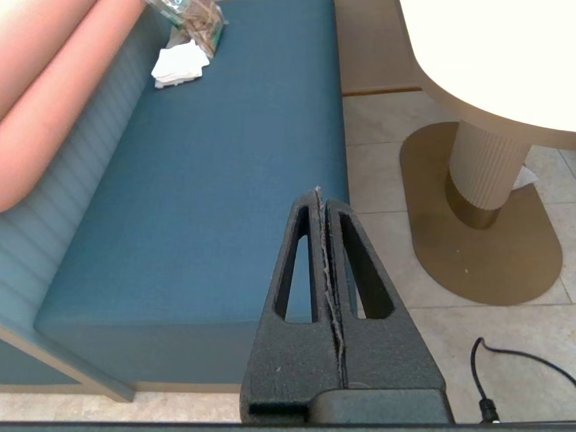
What is the Euclidean distance between the point at 525,320 and the point at 427,222? (in metres) Leave out the unit.
Answer:
0.360
How far is the point at 178,205 from me, looking through this camera? (in metres) Leave out the unit.
Answer:
0.792
How far does the point at 153,70 lie from the point of view of this shot? (in metres) Leave out the unit.
Answer:
1.115
Report the depth value at the point at 378,147. (in metres) Leave out the unit.
Answer:
1.404
When you look at this photo, can you tell me which of the two, the point at 525,320 or the point at 427,222, is positioned farther away from the camera that took it?
Answer:
point at 427,222
Find the depth of the point at 479,54. (in metres) Leave out the unit.
Answer:
0.443
distance from the point at 479,54 to the point at 378,147? (in metres) Leave out the unit.
Answer:
0.969
